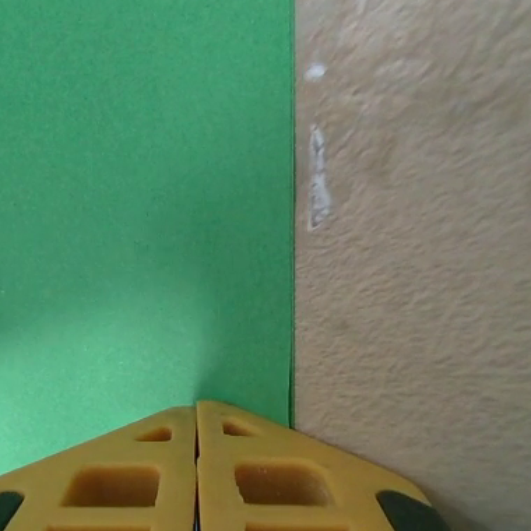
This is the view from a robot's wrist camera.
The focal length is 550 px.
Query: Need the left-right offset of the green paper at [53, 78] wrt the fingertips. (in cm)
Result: left by 2.4 cm
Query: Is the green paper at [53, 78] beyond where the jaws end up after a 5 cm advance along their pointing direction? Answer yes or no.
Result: no
